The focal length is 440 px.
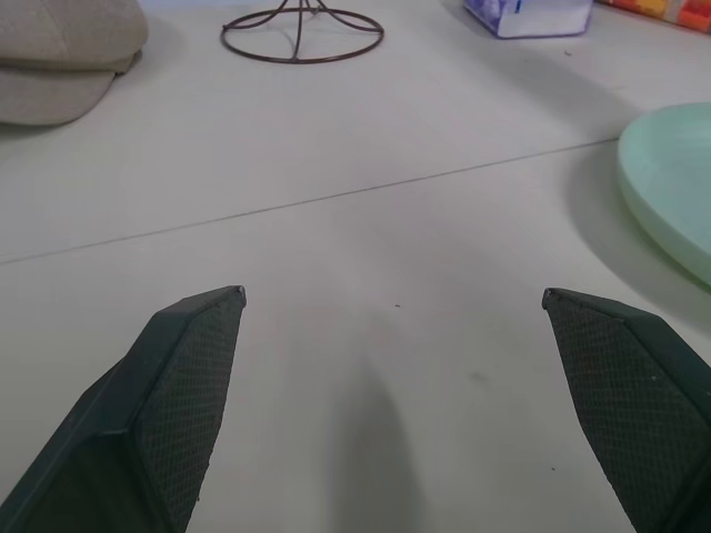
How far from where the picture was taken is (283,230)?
22.6 cm

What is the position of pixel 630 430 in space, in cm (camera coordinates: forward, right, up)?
(7.1, 4.5, -2.6)

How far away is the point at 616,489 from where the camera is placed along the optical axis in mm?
75

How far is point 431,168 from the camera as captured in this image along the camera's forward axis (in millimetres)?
268

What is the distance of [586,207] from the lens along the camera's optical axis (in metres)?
0.241

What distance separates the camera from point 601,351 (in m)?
0.080

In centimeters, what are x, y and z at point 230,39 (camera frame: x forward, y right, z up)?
(43.0, -12.5, 22.9)

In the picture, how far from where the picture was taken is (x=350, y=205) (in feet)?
0.788

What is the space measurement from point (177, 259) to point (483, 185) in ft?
0.564

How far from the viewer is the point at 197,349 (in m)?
0.075

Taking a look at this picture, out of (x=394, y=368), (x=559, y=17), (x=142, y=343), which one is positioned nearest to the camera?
(x=142, y=343)

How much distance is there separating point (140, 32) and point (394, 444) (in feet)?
1.335

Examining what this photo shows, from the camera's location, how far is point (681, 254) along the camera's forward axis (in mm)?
188

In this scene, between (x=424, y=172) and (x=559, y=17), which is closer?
(x=424, y=172)

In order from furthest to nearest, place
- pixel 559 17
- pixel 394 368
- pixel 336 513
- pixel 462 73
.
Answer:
pixel 559 17 > pixel 462 73 > pixel 394 368 > pixel 336 513

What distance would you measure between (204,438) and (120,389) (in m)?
0.020

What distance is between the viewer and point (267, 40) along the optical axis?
42.8 centimetres

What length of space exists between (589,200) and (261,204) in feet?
0.601

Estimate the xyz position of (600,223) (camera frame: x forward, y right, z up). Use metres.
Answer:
(0.231, 0.129, 0.025)

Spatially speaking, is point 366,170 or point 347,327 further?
point 366,170

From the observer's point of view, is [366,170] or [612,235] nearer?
[612,235]

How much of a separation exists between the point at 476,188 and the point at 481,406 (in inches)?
5.56

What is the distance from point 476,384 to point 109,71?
374mm
